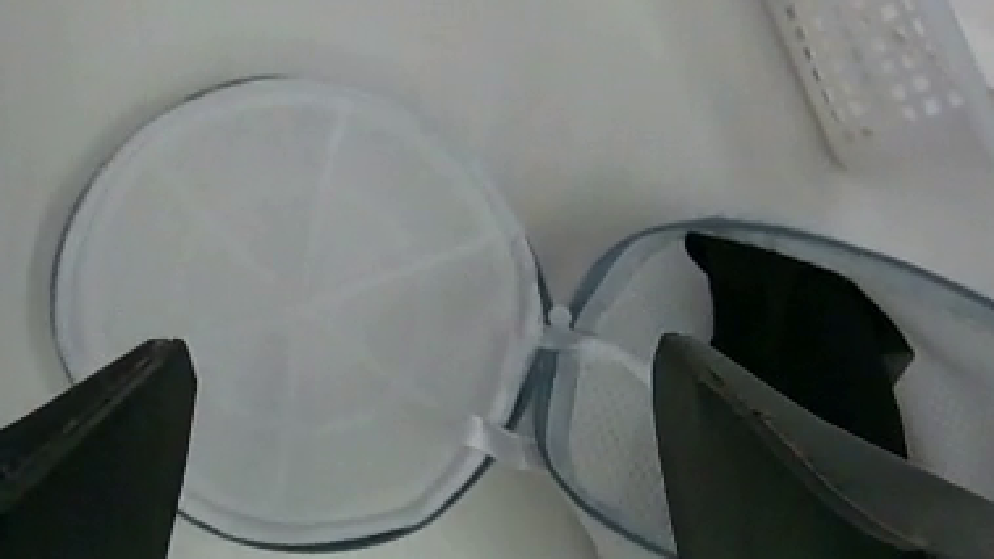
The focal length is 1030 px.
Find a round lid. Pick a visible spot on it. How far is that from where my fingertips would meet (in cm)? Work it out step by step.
Where the fingertips would meet: pixel (418, 365), depth ≈ 14.9 cm
Round lid: pixel (284, 224), depth ≈ 35.9 cm
Forward = object depth - fingertip depth = 35.9 - 14.9 = 21.0 cm
Right of the fingertips ≈ -4.5 cm
Down from the fingertips ≈ -2.2 cm
Straight-line distance = √(forward² + right² + down²) = √(21.0² + (-4.5)² + (-2.2)²) = 21.6 cm
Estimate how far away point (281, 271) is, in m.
0.355
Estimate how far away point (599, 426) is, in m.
0.340
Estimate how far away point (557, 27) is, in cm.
43.0
